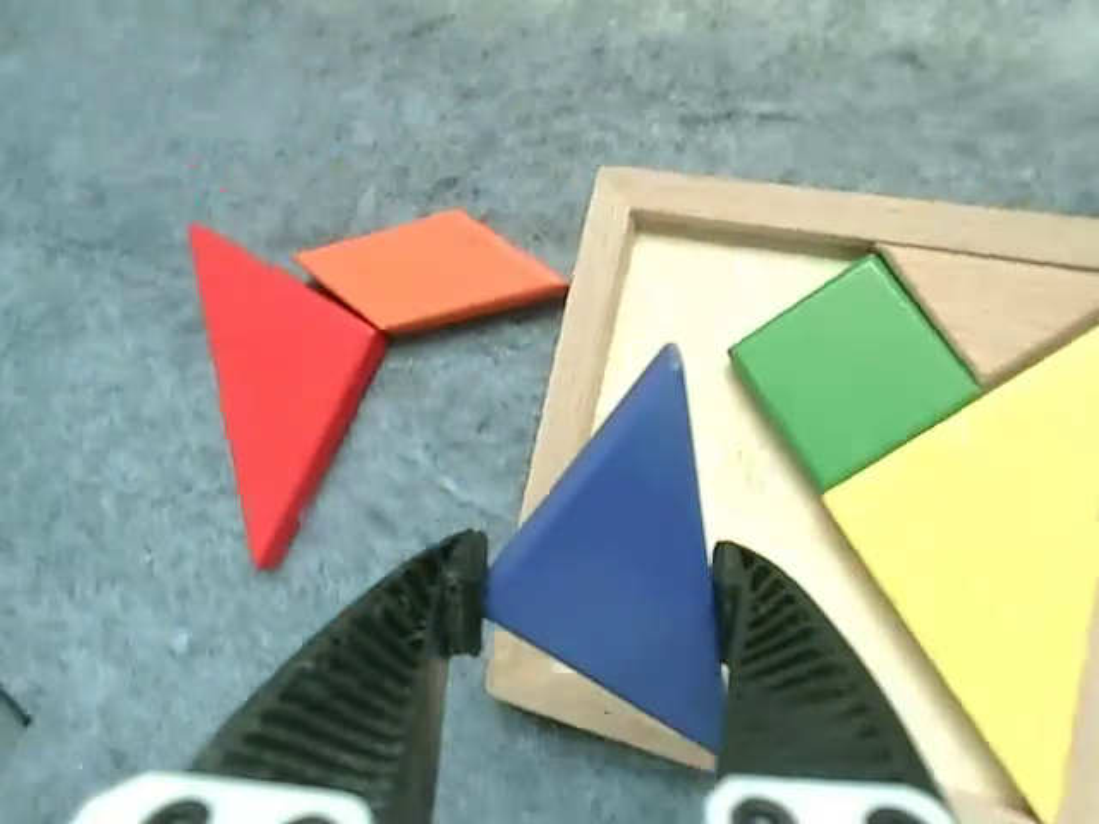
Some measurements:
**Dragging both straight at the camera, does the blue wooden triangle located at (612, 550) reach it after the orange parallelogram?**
No

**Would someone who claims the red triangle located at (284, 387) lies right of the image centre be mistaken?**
Yes

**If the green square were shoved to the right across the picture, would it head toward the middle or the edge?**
The edge

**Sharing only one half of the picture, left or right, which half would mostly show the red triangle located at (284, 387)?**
Left

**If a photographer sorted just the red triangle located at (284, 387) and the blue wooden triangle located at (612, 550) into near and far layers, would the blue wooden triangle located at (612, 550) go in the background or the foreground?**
The foreground

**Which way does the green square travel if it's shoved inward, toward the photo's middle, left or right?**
Left

